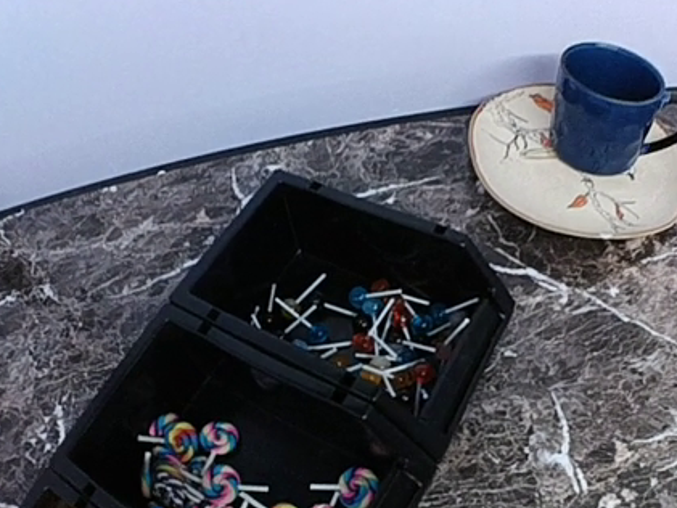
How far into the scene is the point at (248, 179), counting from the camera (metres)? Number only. 0.495
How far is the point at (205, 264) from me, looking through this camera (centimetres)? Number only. 33.7
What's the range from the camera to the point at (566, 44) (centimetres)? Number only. 49.7
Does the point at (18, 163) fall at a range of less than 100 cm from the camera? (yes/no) yes
